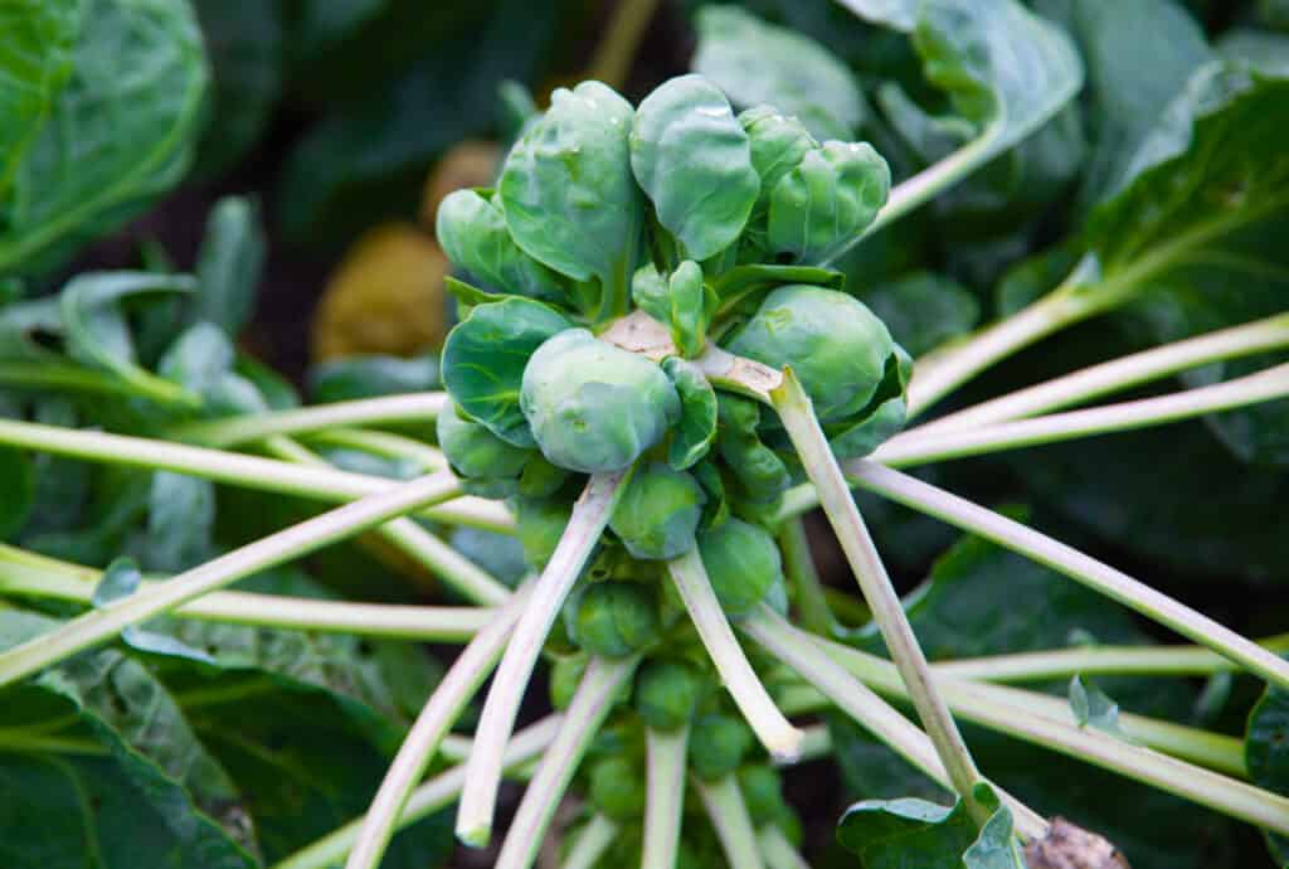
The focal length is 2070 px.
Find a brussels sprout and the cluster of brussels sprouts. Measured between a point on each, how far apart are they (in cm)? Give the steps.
Brussels sprout: pixel (820, 345), depth ≈ 54.7 cm
Cluster of brussels sprouts: pixel (658, 416), depth ≈ 54.0 cm
Difference in the image plane ≈ 4.6 cm
Depth difference = 54.7 - 54.0 = 0.7 cm
Total distance = √(difference in the image plane² + depth difference²) = √(4.6² + 0.7²) = 4.7 cm
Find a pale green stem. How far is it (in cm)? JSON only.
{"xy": [875, 590], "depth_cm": 52.0}
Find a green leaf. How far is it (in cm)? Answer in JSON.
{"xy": [578, 187], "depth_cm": 55.3}
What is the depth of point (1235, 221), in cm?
74.0
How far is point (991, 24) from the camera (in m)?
0.74
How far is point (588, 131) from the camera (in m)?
0.55
